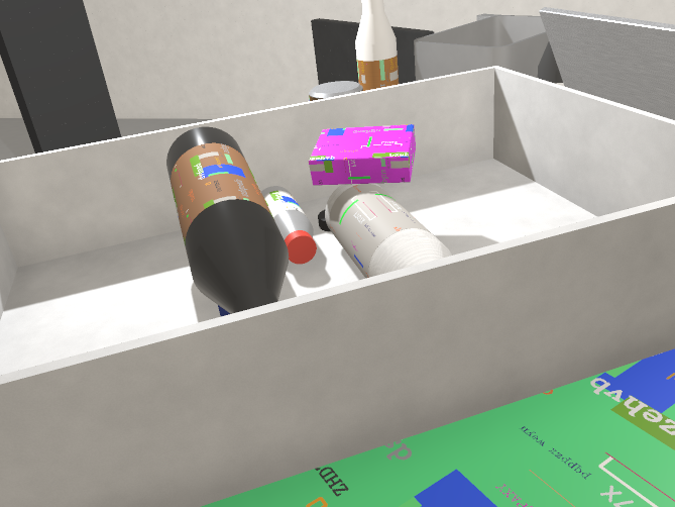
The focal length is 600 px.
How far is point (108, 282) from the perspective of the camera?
60.7 centimetres

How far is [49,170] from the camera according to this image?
0.625 m

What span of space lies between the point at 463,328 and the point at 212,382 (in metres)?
0.150

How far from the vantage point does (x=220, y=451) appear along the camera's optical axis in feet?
1.142

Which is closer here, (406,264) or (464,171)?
(406,264)

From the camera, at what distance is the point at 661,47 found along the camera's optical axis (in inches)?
20.55

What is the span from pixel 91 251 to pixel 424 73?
1.680ft

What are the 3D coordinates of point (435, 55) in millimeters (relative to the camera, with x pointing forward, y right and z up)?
(835, 136, 276)

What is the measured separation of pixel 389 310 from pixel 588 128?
0.370 m

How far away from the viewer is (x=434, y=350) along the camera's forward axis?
0.366m

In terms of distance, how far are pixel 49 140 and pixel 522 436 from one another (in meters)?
2.449

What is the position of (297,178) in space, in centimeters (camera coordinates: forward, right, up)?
(71.4, -4.8, 8.9)

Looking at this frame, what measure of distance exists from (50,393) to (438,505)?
0.216m

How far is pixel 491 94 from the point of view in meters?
0.746

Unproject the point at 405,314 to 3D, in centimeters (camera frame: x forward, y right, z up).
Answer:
(34.6, 3.9, -3.5)

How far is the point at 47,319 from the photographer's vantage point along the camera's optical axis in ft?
1.829

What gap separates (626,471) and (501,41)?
79.9 cm

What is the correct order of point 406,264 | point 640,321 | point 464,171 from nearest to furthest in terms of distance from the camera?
point 640,321
point 406,264
point 464,171

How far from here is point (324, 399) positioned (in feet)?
1.165

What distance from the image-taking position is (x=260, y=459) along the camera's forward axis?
1.181ft

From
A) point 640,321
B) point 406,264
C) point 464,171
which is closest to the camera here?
point 640,321
